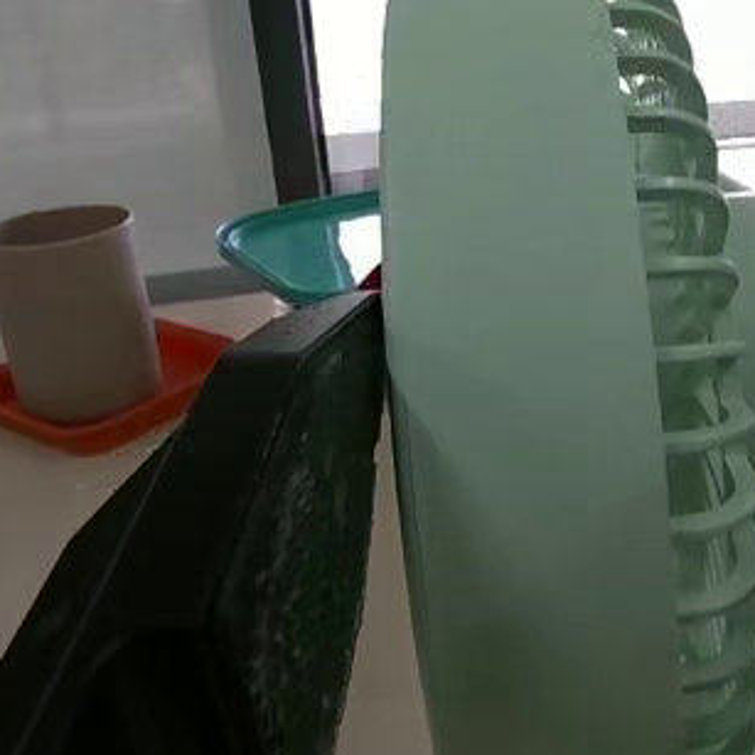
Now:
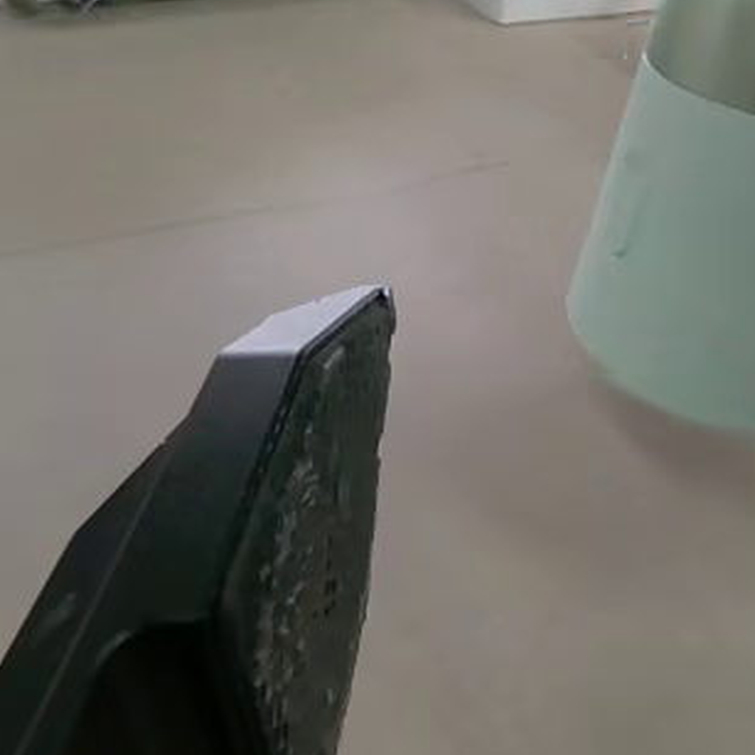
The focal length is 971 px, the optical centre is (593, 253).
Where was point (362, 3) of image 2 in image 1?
hidden
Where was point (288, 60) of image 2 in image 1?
hidden
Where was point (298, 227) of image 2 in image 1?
hidden
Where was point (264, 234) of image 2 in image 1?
hidden
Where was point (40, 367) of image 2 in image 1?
out of view
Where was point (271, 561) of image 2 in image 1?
on the gripper
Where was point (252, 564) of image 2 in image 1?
on the gripper
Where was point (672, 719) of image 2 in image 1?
out of view
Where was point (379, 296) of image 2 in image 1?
on the gripper
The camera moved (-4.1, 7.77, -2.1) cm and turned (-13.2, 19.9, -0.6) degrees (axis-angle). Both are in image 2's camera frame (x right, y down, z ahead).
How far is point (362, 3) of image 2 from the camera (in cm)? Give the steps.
Match in image 1: hidden, so can't triangulate
Depth by eye ≈ 53.3 cm
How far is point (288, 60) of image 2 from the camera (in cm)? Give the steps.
Match in image 1: hidden, so can't triangulate
Depth by eye ≈ 45.5 cm
